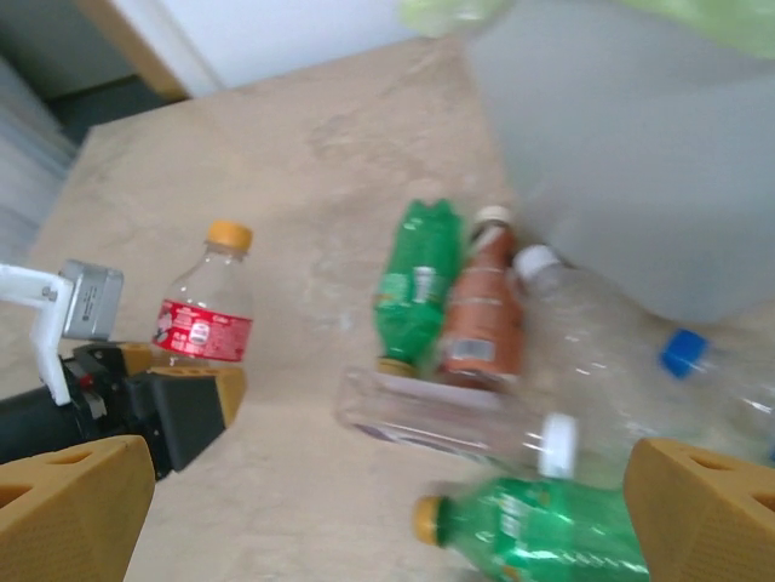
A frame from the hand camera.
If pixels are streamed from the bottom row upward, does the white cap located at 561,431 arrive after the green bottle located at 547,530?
Yes
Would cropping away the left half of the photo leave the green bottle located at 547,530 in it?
Yes
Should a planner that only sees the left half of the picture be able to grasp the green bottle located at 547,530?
No
